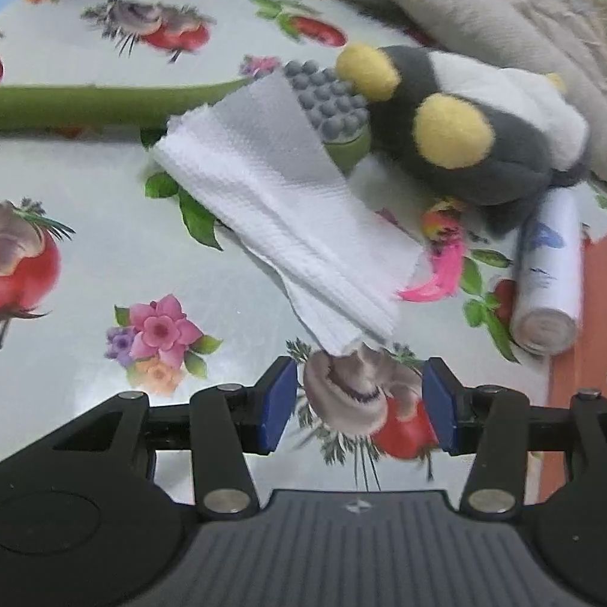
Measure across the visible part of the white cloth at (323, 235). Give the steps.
True size ~ 19.0 cm
Endpoints: (209, 106), (397, 318)
Size in pixels = sqrt((397 - 209)**2 + (318 - 106)**2) = 283 px
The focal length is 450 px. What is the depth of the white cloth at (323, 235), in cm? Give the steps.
Distance from the camera = focal length * true size / size in pixels = 450 * 19.0 / 283 = 30.2 cm
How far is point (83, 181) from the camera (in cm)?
23.7
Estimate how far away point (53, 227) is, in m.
0.21
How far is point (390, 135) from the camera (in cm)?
37.2
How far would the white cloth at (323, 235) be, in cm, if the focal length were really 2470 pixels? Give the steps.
Distance from the camera = focal length * true size / size in pixels = 2470 * 19.0 / 283 = 165.8 cm
